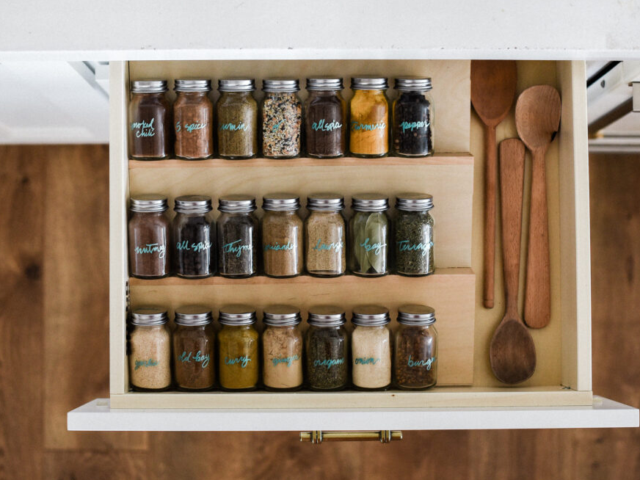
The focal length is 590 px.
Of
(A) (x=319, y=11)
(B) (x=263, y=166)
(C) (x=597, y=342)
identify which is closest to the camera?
(A) (x=319, y=11)

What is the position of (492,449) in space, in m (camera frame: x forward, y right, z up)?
(1.75, 0.51, -0.62)

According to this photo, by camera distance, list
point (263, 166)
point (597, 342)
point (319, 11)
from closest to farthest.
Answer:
point (319, 11), point (263, 166), point (597, 342)

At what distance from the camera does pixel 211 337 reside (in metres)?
1.05

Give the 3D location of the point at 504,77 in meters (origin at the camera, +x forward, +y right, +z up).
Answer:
(1.11, 0.35, 0.31)

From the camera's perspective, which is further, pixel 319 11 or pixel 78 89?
pixel 78 89

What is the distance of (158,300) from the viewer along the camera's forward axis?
3.57 feet

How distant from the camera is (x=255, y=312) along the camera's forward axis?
1.07 meters

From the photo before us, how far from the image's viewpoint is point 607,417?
970mm

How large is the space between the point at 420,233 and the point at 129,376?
0.57 m

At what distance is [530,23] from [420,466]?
1.32 metres

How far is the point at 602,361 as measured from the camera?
173 centimetres

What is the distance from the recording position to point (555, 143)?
1108 mm

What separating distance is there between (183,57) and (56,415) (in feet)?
4.28

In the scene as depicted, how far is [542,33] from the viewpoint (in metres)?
0.90

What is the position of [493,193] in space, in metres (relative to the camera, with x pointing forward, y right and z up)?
(1.11, 0.33, 0.09)

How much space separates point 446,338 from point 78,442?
1253mm

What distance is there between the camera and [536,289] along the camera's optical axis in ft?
3.64

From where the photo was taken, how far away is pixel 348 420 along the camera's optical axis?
975mm

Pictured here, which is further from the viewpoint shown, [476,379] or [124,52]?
[476,379]

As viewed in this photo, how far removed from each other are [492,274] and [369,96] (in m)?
0.41

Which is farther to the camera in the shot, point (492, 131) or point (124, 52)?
point (492, 131)

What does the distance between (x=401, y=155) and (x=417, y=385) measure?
0.41m
